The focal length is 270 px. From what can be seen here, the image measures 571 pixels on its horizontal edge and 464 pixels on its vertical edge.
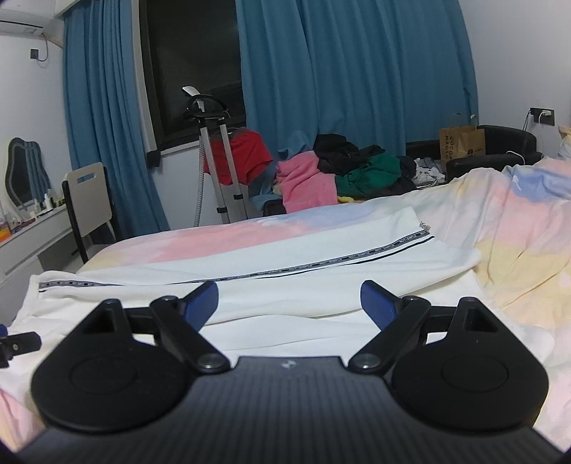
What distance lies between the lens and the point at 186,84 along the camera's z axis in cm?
167.1

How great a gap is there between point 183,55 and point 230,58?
1.285 ft

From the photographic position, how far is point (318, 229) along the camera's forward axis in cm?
56.5

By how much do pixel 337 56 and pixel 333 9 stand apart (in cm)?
35.1

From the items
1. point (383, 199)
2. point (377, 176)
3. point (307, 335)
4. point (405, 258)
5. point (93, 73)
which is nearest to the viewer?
point (307, 335)

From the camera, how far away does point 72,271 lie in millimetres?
1217

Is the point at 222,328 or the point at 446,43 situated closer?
the point at 222,328

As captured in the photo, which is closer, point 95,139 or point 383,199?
point 383,199

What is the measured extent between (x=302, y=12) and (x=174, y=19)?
100.6cm

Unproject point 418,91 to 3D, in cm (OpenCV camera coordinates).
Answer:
(84.0, -87.2, 142.8)

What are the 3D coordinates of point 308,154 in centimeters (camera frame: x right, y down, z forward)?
(11.0, -41.1, 150.5)

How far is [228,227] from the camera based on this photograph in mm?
636

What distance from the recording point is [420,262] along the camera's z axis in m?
0.396

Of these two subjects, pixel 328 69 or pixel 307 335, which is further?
pixel 328 69

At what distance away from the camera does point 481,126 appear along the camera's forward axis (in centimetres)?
122.6

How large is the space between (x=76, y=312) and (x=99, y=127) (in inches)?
75.77

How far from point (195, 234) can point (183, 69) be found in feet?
5.391

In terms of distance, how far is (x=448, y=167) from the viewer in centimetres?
96.6

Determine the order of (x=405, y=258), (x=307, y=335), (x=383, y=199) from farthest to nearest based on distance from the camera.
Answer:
(x=383, y=199)
(x=405, y=258)
(x=307, y=335)

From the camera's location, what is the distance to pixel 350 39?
135.5 centimetres

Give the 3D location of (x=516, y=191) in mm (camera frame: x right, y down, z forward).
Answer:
(612, -91, 516)

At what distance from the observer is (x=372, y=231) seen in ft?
1.682

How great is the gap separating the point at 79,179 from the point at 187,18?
4.597 ft
